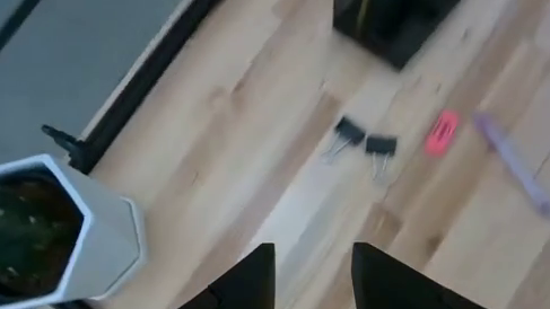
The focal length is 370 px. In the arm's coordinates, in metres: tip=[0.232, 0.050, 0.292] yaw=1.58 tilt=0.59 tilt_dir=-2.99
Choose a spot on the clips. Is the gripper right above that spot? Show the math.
Clips: at (383, 144)
Going straight down, the gripper lands at: (320, 278)
Gap right in the picture ≈ 0.076 m
Gap up in the picture ≈ 0.149 m
Picture right, in the arm's axes = (cos(yaw), sin(yaw)) = (cos(1.58), sin(1.58)) = (-0.009, 1.000)
Picture up, in the arm's axes = (-sin(yaw), cos(yaw)) = (-1.000, -0.009)
Move = gap right × picture right + gap up × picture up = 0.076 × (-0.009, 1.000) + 0.149 × (-1.000, -0.009) = (-0.150, 0.075) m
Target = tip + move = (0.232, 0.050) + (-0.150, 0.075) = (0.082, 0.125) m
Distance to move = √((-0.150)² + 0.075²) = 0.168 m
Lined up (within 0.02 m)? 0.168 ≥ 0.02, so no
